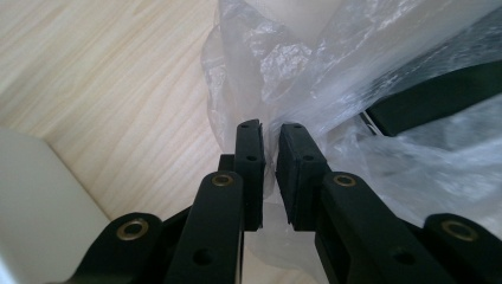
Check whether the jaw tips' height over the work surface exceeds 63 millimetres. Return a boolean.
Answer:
false
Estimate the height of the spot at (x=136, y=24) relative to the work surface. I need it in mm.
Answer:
0
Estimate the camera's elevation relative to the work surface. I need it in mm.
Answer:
155
